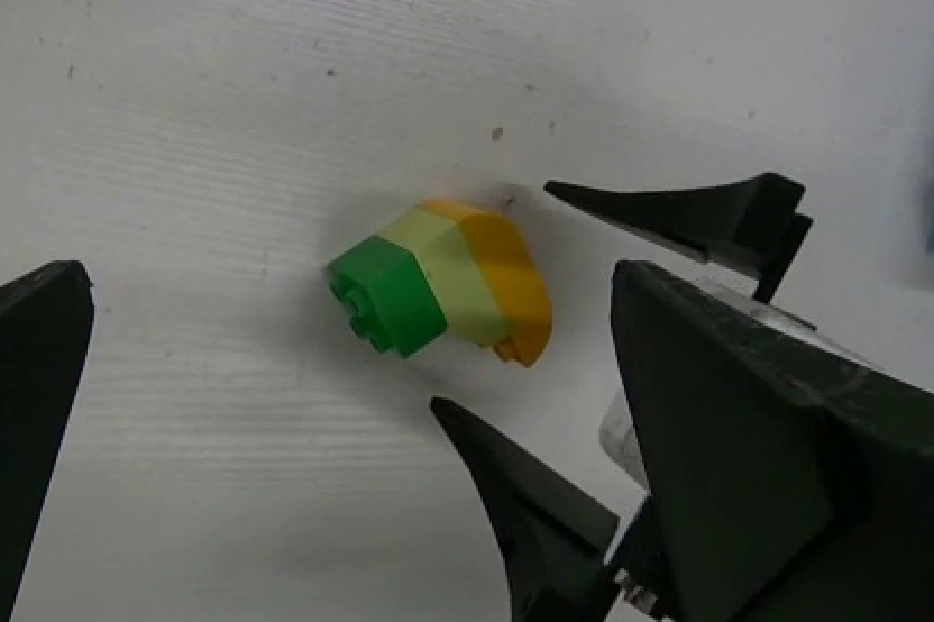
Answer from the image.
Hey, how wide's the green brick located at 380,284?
28 millimetres

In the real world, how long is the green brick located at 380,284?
41 millimetres

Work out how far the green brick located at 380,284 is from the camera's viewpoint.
286 millimetres

